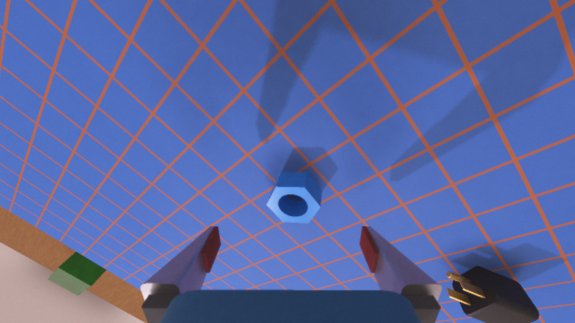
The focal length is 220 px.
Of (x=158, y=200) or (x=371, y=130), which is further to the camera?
(x=158, y=200)

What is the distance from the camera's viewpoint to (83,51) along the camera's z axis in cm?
13.5

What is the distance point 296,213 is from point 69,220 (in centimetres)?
27.2

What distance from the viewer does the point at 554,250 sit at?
0.480ft

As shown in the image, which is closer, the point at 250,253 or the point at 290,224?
the point at 290,224

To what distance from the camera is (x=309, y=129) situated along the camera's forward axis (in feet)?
0.438

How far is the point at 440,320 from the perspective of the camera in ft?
0.707

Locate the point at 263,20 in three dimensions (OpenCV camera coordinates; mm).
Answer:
(-12, -69, 108)

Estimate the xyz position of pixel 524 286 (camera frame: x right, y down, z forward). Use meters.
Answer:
(0.184, 0.097, 0.169)

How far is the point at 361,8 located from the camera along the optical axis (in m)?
0.098

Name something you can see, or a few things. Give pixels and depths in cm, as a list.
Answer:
- charger (492,297): 14.8 cm
- nut (295,206): 16.0 cm

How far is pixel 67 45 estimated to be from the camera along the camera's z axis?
13.4cm

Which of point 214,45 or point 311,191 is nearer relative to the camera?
point 214,45

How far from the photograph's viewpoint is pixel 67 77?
147 millimetres

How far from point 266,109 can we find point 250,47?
3.3cm

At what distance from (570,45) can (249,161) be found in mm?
165

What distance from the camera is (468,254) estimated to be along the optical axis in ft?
0.533
